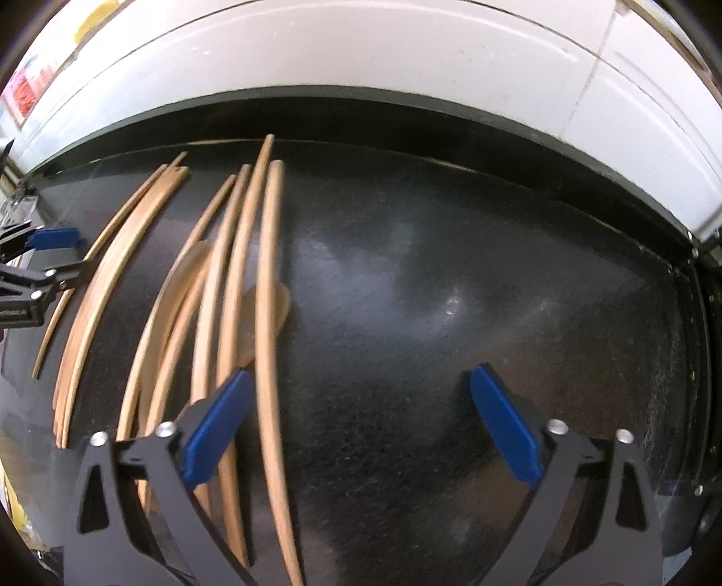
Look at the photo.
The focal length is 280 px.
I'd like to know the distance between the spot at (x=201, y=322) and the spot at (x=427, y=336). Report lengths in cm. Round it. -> Approximately 11 cm.
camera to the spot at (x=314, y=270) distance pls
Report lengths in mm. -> Maybe 141 mm.
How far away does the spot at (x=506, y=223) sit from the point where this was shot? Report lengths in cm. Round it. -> 15 cm, roughly.
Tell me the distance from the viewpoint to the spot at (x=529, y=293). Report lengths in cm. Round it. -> It's about 14 cm away.
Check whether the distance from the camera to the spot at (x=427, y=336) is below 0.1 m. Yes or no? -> No.
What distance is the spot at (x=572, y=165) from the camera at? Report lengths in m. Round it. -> Roughly 0.13 m from the viewpoint.
